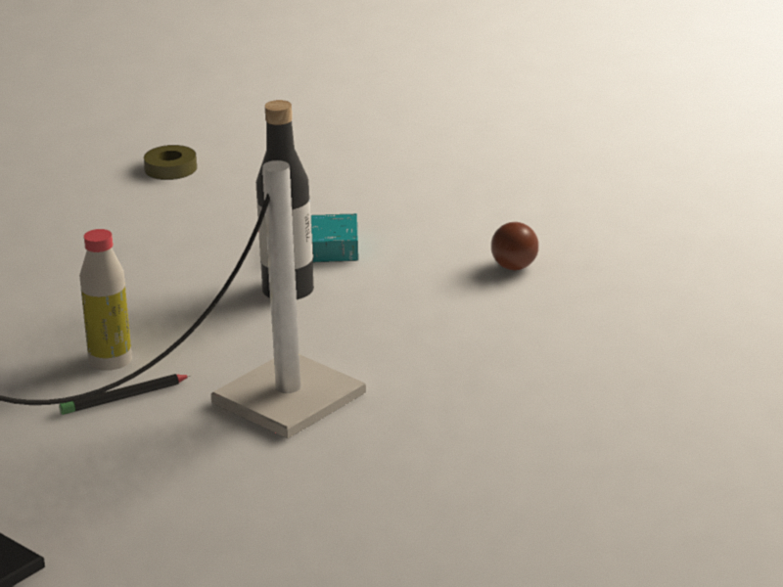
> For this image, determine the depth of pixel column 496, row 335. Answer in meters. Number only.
2.41
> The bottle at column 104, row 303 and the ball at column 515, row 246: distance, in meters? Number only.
0.49
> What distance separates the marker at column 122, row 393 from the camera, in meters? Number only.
2.30
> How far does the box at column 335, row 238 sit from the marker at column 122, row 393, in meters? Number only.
0.39
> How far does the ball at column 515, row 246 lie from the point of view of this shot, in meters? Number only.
2.51
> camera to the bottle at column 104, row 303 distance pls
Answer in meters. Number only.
2.32
